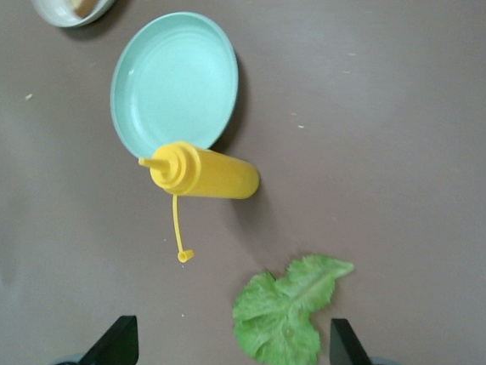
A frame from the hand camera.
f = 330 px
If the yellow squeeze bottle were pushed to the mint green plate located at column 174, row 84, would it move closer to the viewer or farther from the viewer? farther
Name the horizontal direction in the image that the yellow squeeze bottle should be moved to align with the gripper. right
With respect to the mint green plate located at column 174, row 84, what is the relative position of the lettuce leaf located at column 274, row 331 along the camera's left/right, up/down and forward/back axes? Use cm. right 13.4 centimeters, down 31.4 centimeters, back 5.8 centimeters
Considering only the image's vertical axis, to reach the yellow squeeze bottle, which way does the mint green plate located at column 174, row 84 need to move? down
